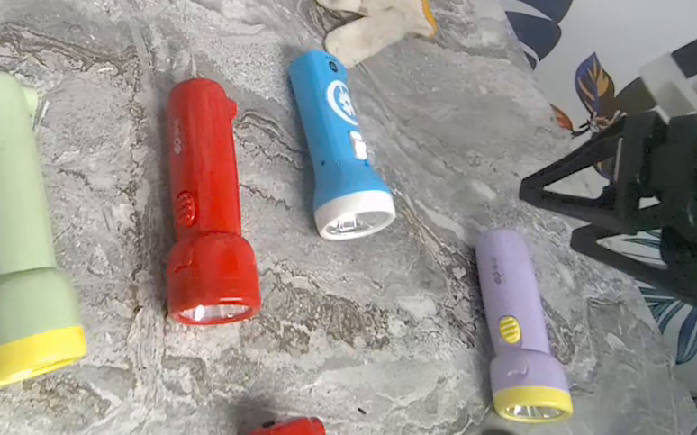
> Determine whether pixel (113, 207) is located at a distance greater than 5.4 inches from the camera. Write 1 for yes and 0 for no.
1
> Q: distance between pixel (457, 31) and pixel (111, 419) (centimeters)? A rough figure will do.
50 centimeters.
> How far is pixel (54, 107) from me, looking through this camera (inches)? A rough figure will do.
11 inches.
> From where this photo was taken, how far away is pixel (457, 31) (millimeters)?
635 millimeters.
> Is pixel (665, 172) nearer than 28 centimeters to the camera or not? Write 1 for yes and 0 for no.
0
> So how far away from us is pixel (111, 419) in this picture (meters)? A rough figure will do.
0.27 meters.
